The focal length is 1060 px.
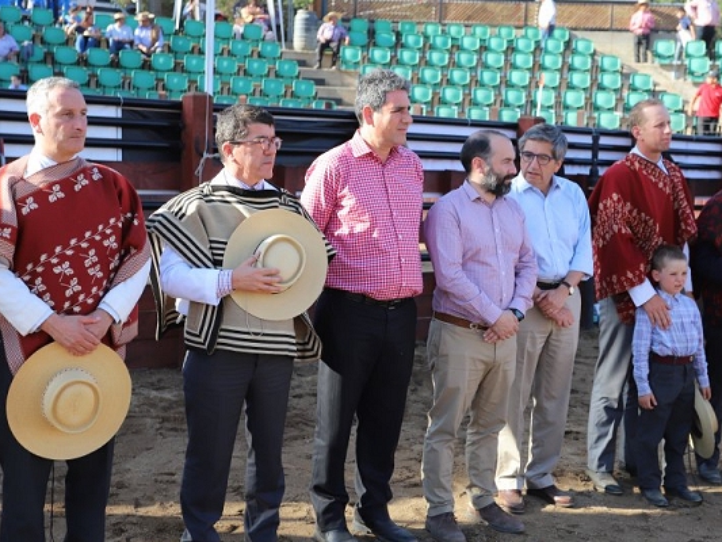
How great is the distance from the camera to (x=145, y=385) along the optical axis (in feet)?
21.9

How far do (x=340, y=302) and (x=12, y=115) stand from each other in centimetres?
313

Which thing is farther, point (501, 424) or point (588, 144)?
point (588, 144)

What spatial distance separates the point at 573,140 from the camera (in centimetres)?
912

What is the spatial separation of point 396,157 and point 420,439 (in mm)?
2264

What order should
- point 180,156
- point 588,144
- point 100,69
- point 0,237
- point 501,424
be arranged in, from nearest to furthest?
point 0,237
point 501,424
point 180,156
point 588,144
point 100,69

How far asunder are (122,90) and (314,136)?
26.0 feet

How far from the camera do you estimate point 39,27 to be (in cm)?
1560

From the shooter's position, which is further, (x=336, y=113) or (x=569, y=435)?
(x=336, y=113)

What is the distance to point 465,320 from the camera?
455 cm

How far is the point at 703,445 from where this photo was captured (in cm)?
537

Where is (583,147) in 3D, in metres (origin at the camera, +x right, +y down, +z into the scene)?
(1.92, -1.07, 9.14)

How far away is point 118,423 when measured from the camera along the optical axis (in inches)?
144

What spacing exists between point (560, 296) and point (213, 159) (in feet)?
9.75

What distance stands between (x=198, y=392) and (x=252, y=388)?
0.66 ft

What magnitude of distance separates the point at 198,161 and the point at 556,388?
2.99 metres

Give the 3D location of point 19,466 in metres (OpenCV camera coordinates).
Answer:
(-1.10, 0.63, 3.49)

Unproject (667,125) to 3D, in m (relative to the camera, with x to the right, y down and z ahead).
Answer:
(1.51, -0.72, 5.20)

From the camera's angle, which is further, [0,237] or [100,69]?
[100,69]

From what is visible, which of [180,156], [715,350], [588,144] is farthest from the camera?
[588,144]

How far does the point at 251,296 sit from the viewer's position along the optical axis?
3.81 meters

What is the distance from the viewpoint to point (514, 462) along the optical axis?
195 inches

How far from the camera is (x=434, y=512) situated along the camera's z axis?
4.57 m
